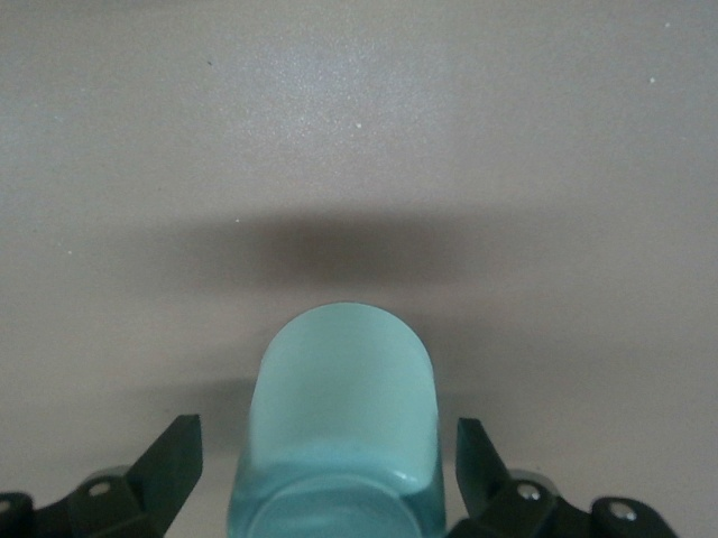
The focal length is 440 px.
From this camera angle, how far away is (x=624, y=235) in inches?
6.72

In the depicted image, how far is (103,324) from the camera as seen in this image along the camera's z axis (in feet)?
0.583

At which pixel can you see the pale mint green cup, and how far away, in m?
(346,392), 0.121 m

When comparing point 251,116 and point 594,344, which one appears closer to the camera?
point 251,116

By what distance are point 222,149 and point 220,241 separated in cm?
3.5

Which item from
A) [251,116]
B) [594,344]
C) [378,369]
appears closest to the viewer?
[378,369]

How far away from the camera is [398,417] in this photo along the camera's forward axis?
4.64 inches

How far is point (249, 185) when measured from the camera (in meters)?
0.166

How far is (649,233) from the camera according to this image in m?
0.171

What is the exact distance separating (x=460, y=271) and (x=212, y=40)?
12.6 cm

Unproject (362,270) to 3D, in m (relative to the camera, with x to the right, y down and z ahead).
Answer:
(0.000, 0.000, 0.173)

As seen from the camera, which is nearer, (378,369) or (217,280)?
(378,369)

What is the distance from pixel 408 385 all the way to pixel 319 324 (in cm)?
4.3

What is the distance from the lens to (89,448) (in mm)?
191

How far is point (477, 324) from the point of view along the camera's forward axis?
7.04 inches

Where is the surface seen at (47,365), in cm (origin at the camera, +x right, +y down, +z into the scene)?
(-13.3, 4.0, 18.2)

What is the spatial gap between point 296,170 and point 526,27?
0.320ft

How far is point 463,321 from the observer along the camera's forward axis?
17.8 centimetres
